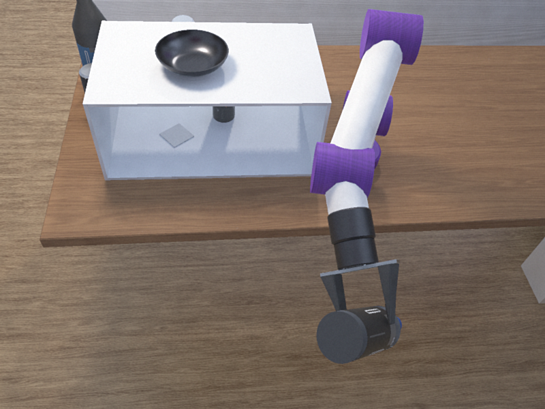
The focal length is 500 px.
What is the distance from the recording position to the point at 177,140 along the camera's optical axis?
1133mm

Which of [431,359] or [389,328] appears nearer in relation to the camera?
[389,328]

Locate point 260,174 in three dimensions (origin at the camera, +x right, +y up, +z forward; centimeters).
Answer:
(-2.6, 6.5, 108.6)

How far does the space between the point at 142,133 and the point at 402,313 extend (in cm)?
110.4

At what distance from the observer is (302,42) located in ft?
3.502

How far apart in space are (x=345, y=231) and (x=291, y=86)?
0.350 metres

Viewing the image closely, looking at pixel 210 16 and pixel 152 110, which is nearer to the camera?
pixel 152 110

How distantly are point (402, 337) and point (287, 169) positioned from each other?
88.1 cm

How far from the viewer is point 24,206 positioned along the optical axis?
191.7 cm

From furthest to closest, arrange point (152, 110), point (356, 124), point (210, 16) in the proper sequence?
point (210, 16) > point (152, 110) > point (356, 124)

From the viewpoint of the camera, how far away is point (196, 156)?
1108mm

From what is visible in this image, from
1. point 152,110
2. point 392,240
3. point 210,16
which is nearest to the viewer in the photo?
point 152,110

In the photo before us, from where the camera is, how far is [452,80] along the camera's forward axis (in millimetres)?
1364

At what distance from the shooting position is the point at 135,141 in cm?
112.5

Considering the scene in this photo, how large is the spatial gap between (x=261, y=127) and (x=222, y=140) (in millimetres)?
101

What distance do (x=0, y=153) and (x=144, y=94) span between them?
4.811ft

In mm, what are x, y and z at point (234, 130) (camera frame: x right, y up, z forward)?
(-91, 174, 1170)

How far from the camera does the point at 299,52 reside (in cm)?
104.4

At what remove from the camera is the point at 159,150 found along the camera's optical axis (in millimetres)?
1113

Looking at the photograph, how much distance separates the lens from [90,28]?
106.7cm

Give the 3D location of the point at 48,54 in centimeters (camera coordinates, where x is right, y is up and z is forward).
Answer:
(-114.3, 76.5, 253.2)

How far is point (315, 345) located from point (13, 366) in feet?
3.104
